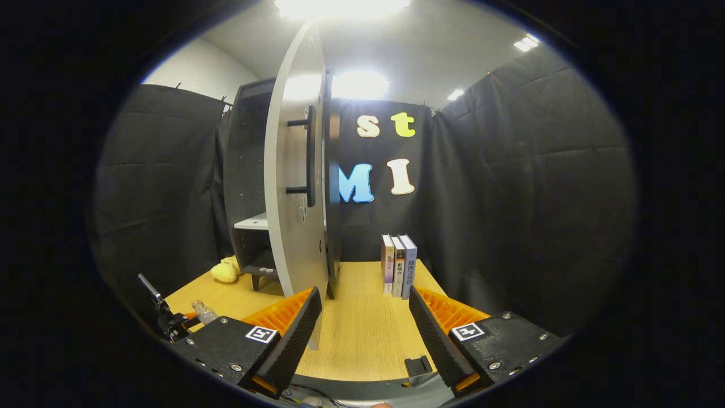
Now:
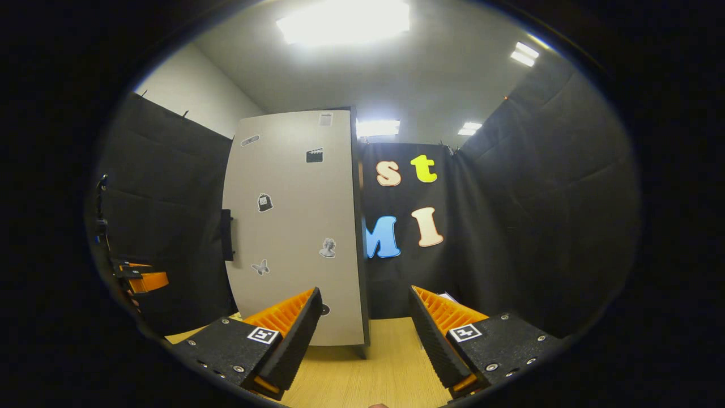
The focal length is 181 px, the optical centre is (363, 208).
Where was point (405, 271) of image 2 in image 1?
[377, 217]
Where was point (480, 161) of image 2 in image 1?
[456, 123]
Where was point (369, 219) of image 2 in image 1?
[346, 166]
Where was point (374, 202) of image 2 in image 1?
[352, 150]
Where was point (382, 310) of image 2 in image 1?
[353, 253]
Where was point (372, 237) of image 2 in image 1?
[349, 182]
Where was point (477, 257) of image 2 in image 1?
[448, 212]
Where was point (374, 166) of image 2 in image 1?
[354, 119]
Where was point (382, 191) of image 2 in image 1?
[360, 141]
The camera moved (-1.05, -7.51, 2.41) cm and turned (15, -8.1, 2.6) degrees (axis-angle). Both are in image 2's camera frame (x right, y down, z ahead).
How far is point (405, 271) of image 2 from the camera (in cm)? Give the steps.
Match in image 1: (377, 217)
Lens distortion: too large to triangulate
Depth ≈ 108.9 cm
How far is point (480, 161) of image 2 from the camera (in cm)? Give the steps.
Match in image 1: (456, 123)
Lens distortion: too large to triangulate
Depth ≈ 90.6 cm
